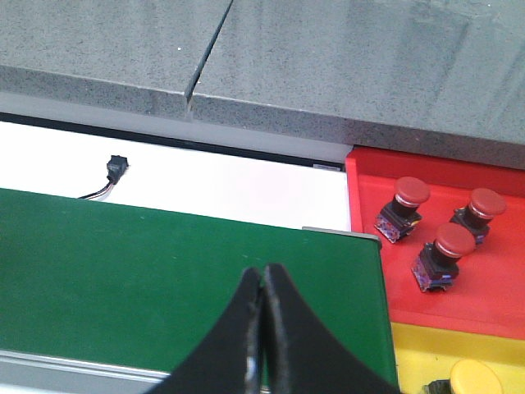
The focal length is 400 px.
Query: How far should the jaws open to grab the round red push button seen at 487,203? Use a full sentence.
Result: The round red push button seen at 487,203 measures 3.5 centimeters across.
Query: Which has the larger distance to the camera, the yellow plastic tray seen at 427,352 or the yellow button seen at 471,377? Use a full sentence.
Result: Between the yellow plastic tray seen at 427,352 and the yellow button seen at 471,377, the more distant from the lens is the yellow plastic tray.
